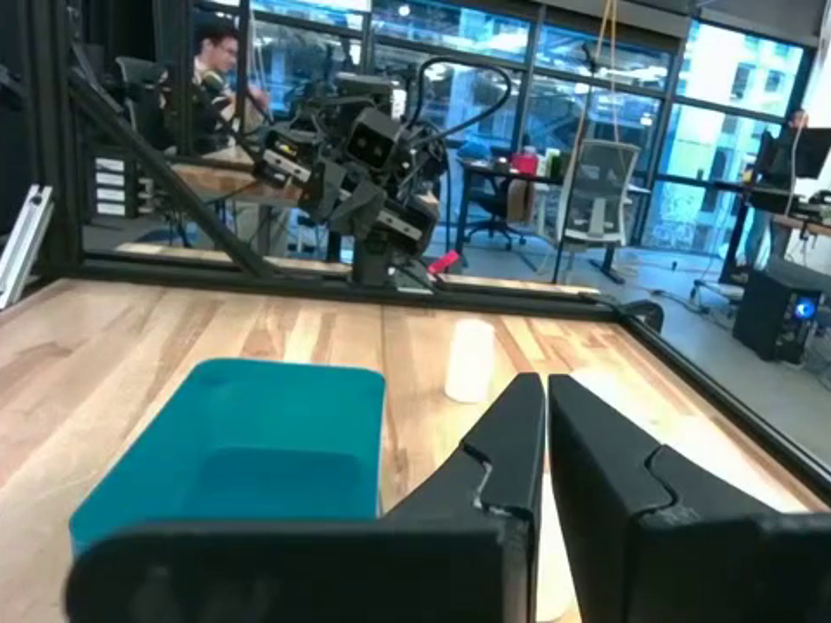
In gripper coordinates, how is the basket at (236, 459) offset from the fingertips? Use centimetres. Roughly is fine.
left by 20 cm, down by 18 cm, forward by 23 cm
